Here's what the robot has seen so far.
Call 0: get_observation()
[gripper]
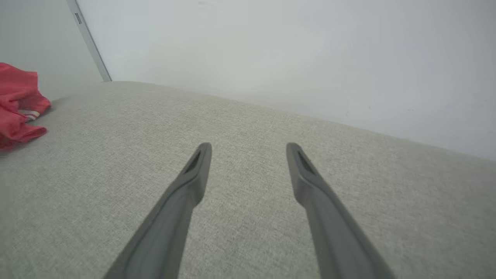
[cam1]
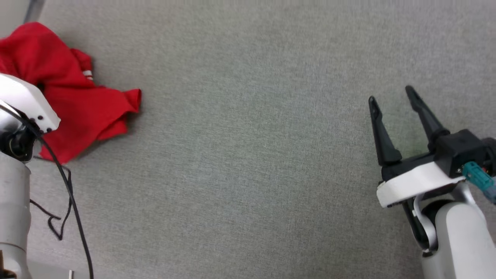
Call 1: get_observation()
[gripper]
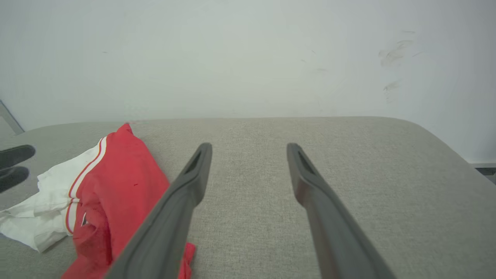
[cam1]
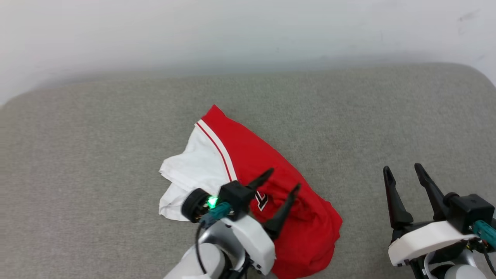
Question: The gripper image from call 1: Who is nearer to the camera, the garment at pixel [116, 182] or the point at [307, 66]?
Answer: garment at pixel [116, 182]

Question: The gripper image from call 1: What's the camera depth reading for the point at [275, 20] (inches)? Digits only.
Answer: 19

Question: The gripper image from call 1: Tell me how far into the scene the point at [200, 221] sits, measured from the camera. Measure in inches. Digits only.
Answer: 9

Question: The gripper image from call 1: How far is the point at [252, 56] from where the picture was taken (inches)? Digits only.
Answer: 21

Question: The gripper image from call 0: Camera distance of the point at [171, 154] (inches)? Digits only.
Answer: 9

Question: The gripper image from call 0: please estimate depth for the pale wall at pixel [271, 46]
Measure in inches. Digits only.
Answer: 17

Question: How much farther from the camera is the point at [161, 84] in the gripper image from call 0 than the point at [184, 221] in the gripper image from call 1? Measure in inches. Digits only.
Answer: 24

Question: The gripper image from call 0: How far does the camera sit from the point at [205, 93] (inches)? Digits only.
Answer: 24

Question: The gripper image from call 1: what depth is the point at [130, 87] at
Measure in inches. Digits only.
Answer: 24

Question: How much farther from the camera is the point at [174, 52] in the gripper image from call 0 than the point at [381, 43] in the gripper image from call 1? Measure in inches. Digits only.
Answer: 4

